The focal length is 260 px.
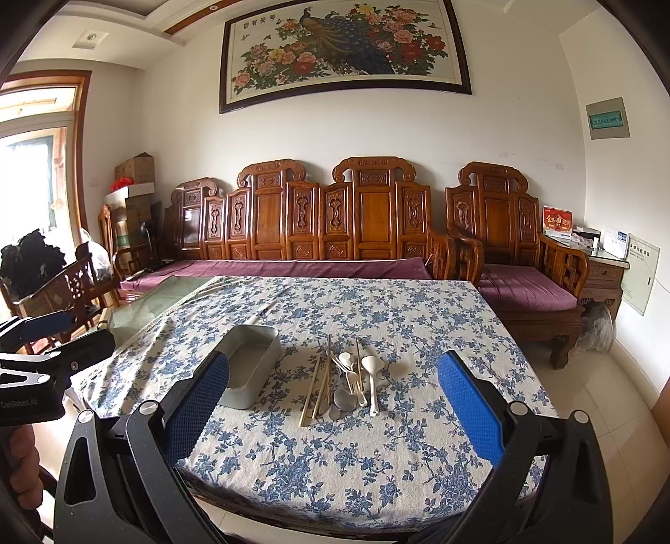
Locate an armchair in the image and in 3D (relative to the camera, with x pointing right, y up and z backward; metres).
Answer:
(515,251), at (1.181, 0.200, -1.365)

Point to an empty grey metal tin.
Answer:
(251, 366)

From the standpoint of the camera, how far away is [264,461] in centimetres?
30.6

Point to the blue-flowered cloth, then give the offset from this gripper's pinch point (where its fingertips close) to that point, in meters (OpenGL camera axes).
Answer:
[356, 460], offset (0.032, -0.223, -0.180)

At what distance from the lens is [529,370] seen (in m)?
0.423

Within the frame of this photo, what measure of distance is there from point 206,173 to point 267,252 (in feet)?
2.870

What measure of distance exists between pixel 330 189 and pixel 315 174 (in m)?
0.166

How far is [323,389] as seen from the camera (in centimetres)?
45.8

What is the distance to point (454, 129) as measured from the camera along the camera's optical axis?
132.5 cm

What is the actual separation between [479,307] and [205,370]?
31.56 inches

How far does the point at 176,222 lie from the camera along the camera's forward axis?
1.852 m

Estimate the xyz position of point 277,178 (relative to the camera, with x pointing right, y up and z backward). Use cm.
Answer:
(-38.4, 70.5, -162.9)

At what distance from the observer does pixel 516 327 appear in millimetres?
925

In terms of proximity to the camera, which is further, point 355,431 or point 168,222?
point 168,222

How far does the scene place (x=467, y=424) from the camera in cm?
8.0

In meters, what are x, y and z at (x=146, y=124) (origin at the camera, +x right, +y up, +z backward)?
(-1.821, 1.535, -1.653)

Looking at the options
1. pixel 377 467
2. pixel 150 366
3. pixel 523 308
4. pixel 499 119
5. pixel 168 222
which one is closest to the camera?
pixel 377 467

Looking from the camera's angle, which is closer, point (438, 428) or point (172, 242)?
point (438, 428)

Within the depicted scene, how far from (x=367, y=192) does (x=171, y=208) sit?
1.641 meters

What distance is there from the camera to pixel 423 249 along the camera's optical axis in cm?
151.5
